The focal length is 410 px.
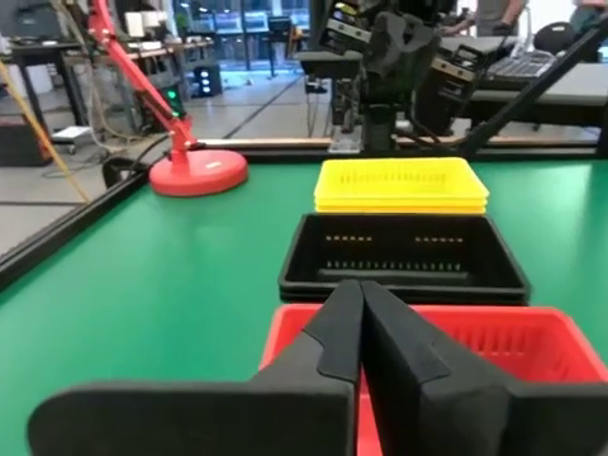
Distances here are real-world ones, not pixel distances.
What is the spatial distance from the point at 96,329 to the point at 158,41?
538.1 centimetres

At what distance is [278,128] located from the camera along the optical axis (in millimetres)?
3936

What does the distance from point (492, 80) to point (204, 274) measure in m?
0.793

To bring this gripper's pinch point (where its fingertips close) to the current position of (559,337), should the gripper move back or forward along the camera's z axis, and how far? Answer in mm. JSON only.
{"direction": "forward", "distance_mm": 87}

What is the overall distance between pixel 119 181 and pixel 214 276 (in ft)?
1.040

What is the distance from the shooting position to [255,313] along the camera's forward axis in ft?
1.113

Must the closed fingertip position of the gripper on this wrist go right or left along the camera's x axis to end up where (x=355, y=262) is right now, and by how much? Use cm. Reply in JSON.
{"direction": "right", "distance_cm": 3.2}

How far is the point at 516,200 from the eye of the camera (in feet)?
1.672

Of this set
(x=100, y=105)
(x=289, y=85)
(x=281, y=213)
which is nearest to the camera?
(x=281, y=213)

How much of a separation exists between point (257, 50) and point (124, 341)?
5.459 m

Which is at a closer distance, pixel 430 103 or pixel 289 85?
pixel 430 103

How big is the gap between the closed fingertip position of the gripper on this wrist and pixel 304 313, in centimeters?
12.2

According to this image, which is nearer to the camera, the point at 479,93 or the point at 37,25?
the point at 479,93

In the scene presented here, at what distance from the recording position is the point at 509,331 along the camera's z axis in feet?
0.695

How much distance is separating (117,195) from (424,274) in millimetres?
440

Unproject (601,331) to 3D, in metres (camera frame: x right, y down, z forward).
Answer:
(0.218, 0.076, 0.291)

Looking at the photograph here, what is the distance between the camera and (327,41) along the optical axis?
1.529 ft

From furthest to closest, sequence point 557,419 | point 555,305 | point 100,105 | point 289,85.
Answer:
point 289,85, point 100,105, point 555,305, point 557,419

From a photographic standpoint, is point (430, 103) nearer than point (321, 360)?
No

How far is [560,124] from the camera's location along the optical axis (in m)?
0.804

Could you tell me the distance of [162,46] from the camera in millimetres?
4947

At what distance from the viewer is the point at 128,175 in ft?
2.101

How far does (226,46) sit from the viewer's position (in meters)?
5.242

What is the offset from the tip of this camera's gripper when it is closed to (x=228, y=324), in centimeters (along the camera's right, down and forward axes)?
(-7.4, 5.7, 22.1)

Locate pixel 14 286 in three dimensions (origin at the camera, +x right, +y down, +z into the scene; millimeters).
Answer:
(-280, 57, 402)

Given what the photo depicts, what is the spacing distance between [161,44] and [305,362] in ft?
18.404

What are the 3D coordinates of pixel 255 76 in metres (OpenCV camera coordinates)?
(-0.632, -1.972, 5.383)
